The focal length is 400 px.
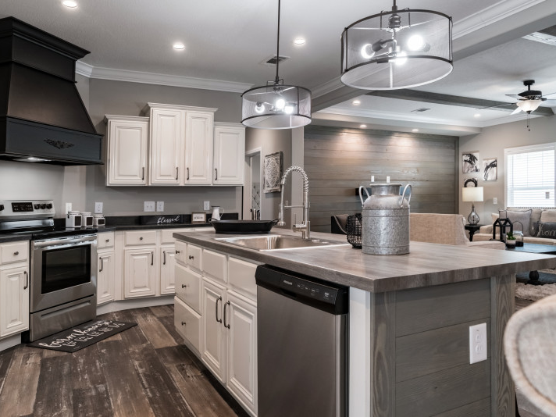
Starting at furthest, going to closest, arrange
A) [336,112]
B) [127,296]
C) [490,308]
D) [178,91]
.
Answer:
[336,112] → [178,91] → [127,296] → [490,308]

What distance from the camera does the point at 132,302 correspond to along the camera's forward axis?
440 cm

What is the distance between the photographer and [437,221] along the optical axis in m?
3.81

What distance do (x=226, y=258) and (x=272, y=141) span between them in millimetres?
4670

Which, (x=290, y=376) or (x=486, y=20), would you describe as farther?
(x=486, y=20)

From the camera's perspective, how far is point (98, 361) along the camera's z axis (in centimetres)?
283

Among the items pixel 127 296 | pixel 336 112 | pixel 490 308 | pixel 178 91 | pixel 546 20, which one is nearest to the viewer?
pixel 490 308

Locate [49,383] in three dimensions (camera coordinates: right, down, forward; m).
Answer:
(-1.45, 1.11, 2.49)

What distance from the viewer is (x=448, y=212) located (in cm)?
901

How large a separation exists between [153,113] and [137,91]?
56 centimetres

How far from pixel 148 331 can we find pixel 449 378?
285cm

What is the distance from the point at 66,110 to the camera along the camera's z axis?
12.5ft

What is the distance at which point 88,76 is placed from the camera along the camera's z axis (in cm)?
454

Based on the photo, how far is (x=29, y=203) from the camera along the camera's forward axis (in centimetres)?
360

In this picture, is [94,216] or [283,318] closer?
[283,318]

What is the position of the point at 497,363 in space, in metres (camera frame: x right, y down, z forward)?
(0.81, 0.57, 1.50)

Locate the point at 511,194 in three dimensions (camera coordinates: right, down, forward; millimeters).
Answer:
(4555, -267, 7900)

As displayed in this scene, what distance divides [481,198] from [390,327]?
771 cm

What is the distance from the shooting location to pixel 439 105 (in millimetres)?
6837

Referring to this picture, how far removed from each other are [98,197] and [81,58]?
152 centimetres

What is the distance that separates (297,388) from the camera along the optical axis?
1581mm

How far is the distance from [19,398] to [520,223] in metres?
7.28

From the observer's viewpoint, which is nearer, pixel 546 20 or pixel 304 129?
pixel 546 20
